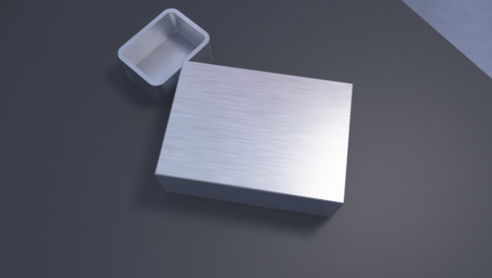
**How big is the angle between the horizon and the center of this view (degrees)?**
68

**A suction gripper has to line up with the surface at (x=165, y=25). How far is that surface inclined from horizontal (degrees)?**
90

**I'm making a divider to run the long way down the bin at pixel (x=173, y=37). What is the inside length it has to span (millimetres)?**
62

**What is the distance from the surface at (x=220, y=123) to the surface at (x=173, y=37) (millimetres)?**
132

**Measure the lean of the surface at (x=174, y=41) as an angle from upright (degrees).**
90

